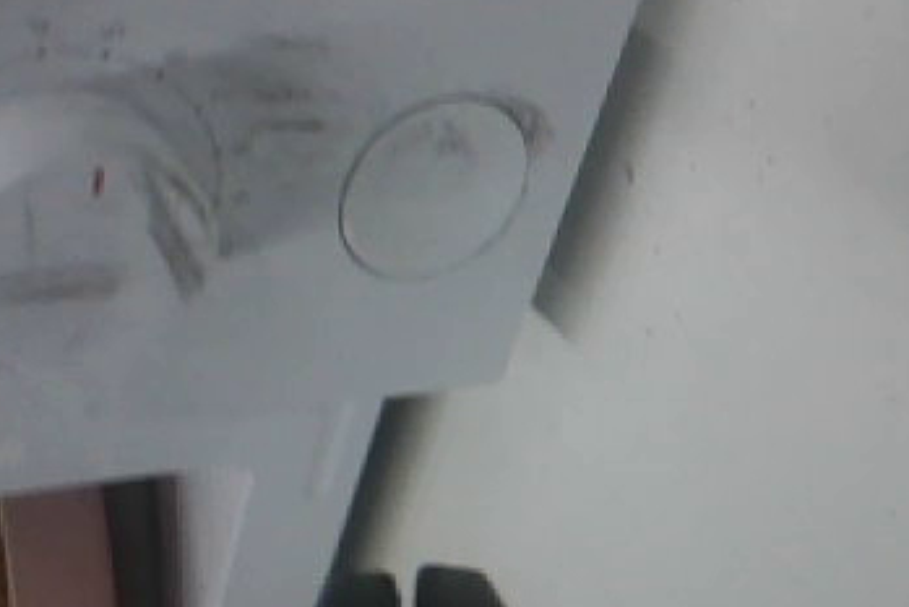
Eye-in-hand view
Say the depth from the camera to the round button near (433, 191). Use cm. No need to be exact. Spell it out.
twenty-one centimetres
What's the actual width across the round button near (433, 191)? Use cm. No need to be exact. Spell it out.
three centimetres
